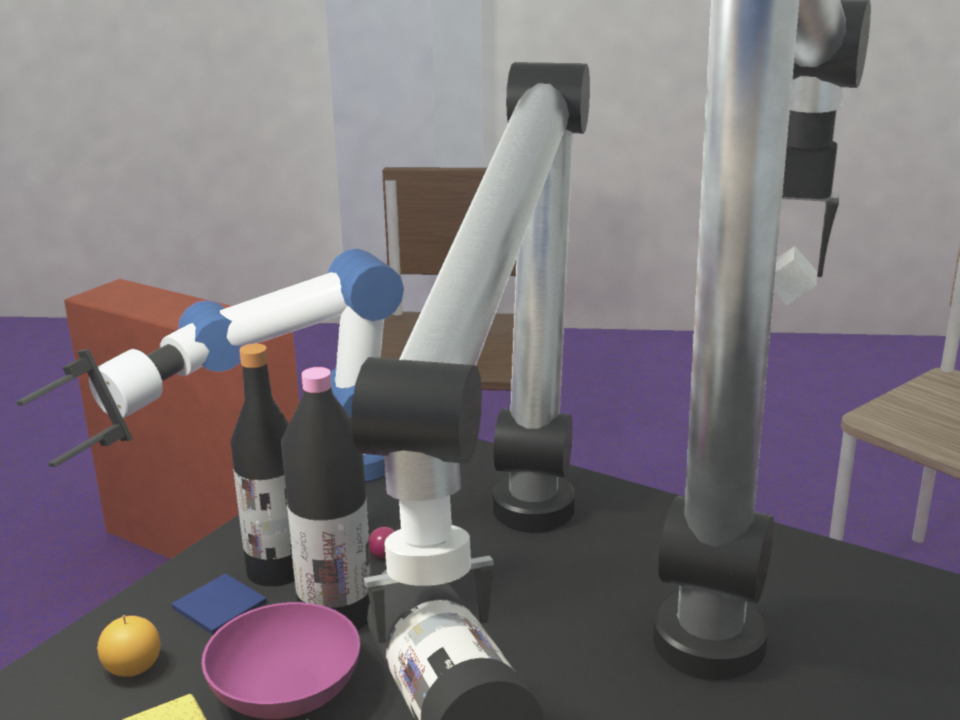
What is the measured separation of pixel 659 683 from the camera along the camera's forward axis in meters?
1.167

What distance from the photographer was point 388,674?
118.8 cm

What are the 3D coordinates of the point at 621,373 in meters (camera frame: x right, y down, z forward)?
(0.469, 0.045, 3.623)

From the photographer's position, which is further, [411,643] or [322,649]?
[322,649]

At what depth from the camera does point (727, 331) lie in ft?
3.335

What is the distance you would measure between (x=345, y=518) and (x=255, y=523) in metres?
0.165

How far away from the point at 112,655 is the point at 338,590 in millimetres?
247

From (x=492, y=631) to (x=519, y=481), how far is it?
0.242m

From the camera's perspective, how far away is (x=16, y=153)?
392.5 cm

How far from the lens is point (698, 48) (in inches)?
139.89

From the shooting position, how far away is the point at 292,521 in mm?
1207

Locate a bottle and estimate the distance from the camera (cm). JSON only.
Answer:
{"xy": [261, 476], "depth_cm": 127.6}

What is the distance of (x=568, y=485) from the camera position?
58.25 inches

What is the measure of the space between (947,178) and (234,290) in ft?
8.302

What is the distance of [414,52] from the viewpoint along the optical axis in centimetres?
322.0

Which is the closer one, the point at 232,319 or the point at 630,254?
the point at 232,319

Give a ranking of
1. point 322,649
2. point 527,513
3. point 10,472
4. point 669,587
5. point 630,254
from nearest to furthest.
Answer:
point 322,649, point 669,587, point 527,513, point 10,472, point 630,254

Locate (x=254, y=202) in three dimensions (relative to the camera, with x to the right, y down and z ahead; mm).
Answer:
(-808, -564, 3914)
